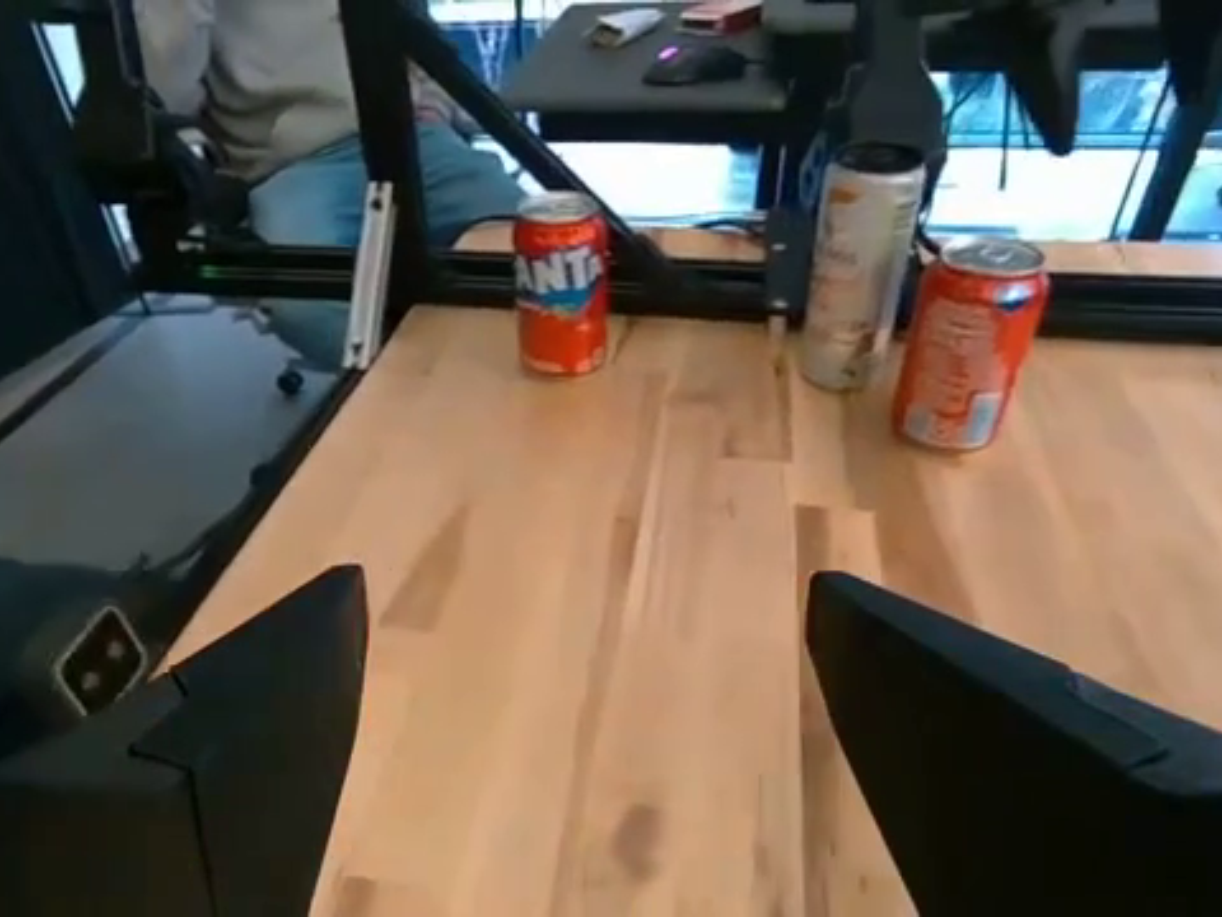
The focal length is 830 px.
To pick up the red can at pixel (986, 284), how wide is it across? I'd put it at 6.4 cm.
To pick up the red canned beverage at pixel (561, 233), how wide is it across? I'd put it at 6.1 cm.
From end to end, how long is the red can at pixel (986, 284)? I'd put the red can at pixel (986, 284) at 12.7 cm.
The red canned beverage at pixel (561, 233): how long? 12.7 cm, roughly.
